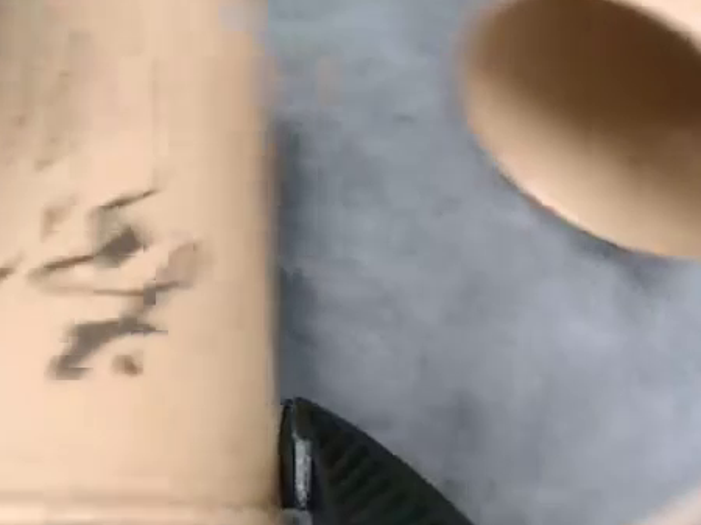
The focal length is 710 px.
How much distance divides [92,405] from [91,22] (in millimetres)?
67

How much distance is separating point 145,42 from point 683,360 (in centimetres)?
18.7

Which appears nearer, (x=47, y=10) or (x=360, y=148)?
(x=47, y=10)

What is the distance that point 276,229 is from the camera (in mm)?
182

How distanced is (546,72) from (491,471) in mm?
113

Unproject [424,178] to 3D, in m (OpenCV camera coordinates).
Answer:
(0.020, -0.023, 0.196)

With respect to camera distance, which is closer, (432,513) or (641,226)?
(432,513)

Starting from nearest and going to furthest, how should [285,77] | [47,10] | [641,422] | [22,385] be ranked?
[22,385], [47,10], [285,77], [641,422]

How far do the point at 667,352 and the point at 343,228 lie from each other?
11.3 centimetres

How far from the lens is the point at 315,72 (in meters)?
0.18

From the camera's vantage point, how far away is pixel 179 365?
0.11 metres

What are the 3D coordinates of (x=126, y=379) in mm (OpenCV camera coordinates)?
(-33, 17, 100)

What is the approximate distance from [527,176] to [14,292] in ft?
0.46

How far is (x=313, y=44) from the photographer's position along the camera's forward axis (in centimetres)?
18.3

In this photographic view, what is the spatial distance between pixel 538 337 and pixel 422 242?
0.05 metres

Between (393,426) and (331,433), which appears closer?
(331,433)

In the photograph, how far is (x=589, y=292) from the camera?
21.7 cm

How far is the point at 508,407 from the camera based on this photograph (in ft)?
0.69

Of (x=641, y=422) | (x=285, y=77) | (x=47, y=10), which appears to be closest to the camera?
(x=47, y=10)

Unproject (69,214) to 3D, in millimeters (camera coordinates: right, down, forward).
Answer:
(-43, -7, 108)

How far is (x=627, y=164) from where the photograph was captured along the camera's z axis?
0.618 ft

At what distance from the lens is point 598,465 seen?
22.1 cm

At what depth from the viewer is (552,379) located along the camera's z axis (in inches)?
8.48
